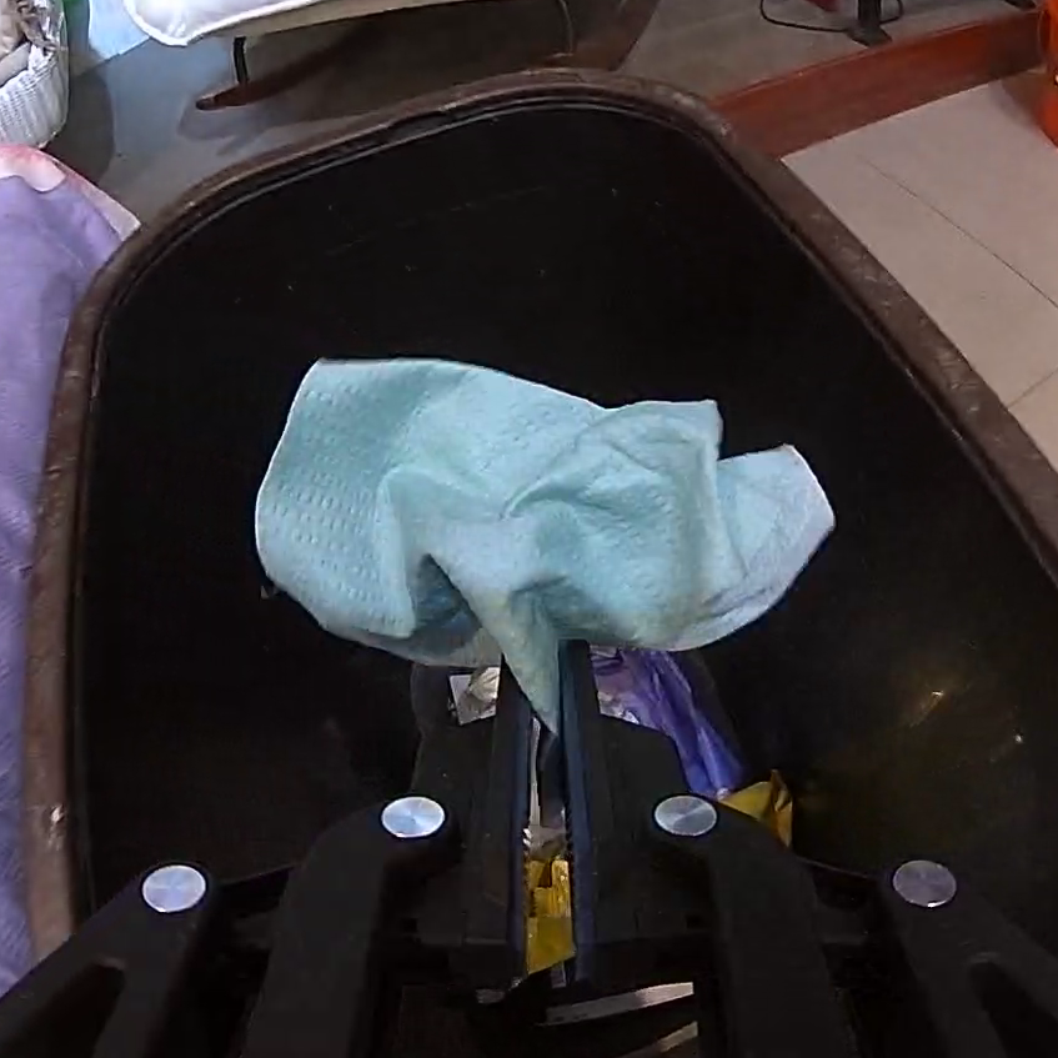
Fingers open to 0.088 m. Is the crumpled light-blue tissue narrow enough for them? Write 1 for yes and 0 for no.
1
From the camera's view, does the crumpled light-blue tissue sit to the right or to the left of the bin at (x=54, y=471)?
Right
